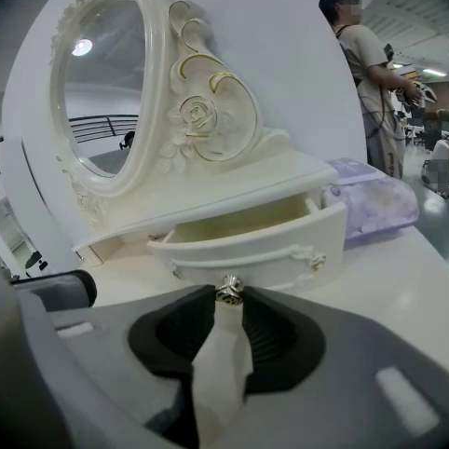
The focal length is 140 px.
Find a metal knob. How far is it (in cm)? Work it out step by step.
Location: (230, 292)
Edge pixels: (228, 304), (230, 275)
Span in pixels = √((230 - 228)² + (304 - 275)²) = 29 px
Real span ≈ 1.9 cm
Distance from the camera = focal length · real span / span in pixels = 140 · 1.9 / 29 = 9.2 cm
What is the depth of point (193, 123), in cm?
17.9
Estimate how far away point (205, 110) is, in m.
0.170
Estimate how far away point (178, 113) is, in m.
0.190
